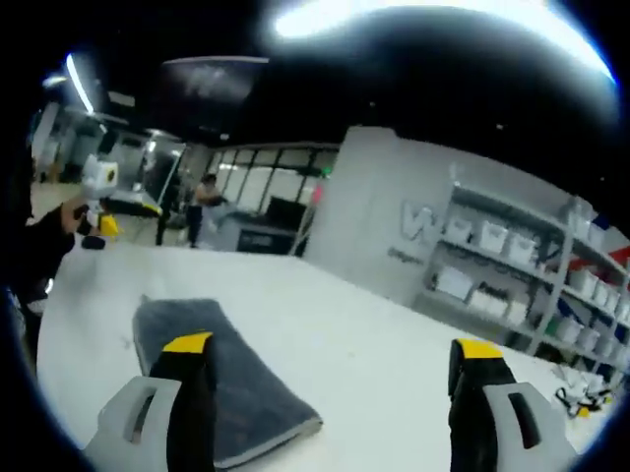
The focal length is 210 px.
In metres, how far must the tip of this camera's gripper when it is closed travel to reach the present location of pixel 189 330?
0.29

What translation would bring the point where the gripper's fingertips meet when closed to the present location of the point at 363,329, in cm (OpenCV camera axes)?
(8.9, 19.0, 44.0)

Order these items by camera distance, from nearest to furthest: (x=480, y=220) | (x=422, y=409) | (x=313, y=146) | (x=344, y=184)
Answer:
(x=422, y=409) < (x=480, y=220) < (x=344, y=184) < (x=313, y=146)

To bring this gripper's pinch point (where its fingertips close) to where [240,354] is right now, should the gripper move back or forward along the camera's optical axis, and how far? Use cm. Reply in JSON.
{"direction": "forward", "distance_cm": 14.1}

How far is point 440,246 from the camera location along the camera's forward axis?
91.15 inches

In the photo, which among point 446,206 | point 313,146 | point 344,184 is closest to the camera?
point 446,206

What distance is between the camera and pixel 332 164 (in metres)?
3.76

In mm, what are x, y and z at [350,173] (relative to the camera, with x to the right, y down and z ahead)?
(313, -1033, 2859)

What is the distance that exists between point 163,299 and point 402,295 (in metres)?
2.57

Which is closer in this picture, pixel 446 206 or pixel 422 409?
pixel 422 409

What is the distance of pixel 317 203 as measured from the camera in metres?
2.95

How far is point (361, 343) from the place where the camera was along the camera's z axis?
0.48 metres

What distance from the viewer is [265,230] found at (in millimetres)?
2524

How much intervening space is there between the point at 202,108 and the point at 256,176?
4607 millimetres

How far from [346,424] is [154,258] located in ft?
2.18

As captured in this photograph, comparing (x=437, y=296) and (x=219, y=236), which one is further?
(x=219, y=236)

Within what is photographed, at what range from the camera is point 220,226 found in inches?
91.59

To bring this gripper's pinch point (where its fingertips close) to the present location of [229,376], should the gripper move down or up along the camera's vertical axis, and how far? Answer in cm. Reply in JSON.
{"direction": "down", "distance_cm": 11.7}

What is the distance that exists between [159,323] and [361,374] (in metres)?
0.38

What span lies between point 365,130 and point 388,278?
220.6cm

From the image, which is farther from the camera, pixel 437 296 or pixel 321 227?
pixel 321 227

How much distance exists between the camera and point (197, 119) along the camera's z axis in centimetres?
52.6

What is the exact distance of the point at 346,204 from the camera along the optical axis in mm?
2869

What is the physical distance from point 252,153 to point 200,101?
16.731ft

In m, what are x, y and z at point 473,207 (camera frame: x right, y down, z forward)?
(1.778, -0.462, 2.089)

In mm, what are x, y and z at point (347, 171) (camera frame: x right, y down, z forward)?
(273, -1068, 2874)

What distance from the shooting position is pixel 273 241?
2.70 m
